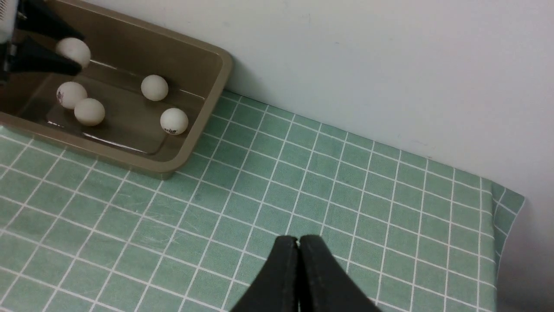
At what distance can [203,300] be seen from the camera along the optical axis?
49.2 cm

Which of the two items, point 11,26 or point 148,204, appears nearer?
point 11,26

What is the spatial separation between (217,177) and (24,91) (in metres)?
0.315

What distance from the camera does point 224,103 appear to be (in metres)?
0.658

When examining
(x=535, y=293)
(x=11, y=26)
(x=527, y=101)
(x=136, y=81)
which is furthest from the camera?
(x=535, y=293)

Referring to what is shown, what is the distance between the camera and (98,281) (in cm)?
48.0

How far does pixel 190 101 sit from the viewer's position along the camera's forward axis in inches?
25.48

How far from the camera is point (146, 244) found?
514 mm

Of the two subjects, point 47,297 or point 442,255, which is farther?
point 442,255

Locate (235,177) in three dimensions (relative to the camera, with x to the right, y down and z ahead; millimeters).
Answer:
(-75, 22, 590)

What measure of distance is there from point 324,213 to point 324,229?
0.025 m

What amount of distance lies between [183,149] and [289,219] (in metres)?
0.185

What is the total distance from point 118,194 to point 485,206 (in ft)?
1.877

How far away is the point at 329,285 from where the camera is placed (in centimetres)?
8.5

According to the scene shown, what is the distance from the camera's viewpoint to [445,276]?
57.3cm

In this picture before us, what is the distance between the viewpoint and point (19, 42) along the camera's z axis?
1.527 feet

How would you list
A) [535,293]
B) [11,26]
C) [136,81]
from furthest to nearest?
1. [535,293]
2. [136,81]
3. [11,26]

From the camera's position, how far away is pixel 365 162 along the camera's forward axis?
0.652 metres

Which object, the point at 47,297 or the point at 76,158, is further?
the point at 76,158

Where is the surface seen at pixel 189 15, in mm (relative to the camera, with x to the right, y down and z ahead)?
(-139, -213, 569)

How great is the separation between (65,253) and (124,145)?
0.169 metres

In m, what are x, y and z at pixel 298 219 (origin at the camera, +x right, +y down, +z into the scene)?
(0.020, 0.083, 0.575)

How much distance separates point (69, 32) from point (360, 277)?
50.4 cm
